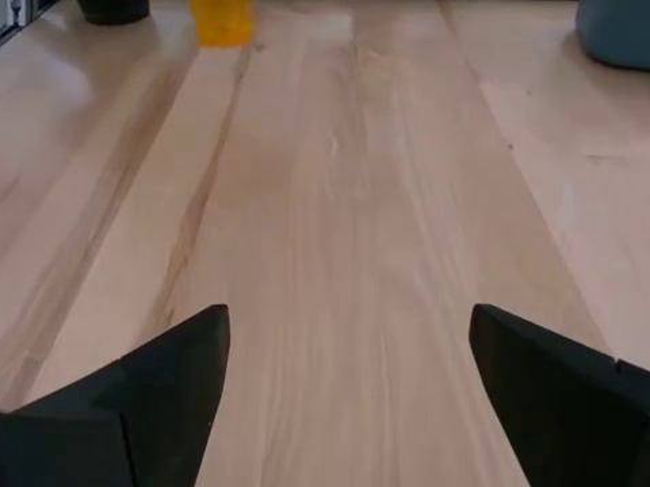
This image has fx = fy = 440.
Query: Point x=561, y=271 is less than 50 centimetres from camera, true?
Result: yes
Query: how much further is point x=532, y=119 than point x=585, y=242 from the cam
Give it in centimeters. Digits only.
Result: 8.6
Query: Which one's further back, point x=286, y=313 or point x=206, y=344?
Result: point x=286, y=313
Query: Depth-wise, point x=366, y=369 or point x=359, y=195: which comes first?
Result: point x=366, y=369
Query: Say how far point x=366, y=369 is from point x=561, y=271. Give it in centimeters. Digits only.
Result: 11.3
